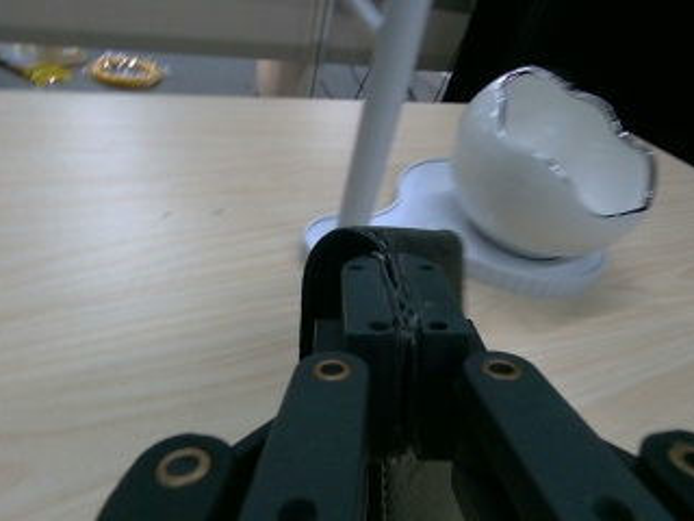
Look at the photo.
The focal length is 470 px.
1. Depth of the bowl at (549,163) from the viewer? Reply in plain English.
Maybe 264 mm.
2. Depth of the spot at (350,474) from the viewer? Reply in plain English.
Maybe 51 mm.
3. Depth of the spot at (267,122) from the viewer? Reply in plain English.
Maybe 450 mm.
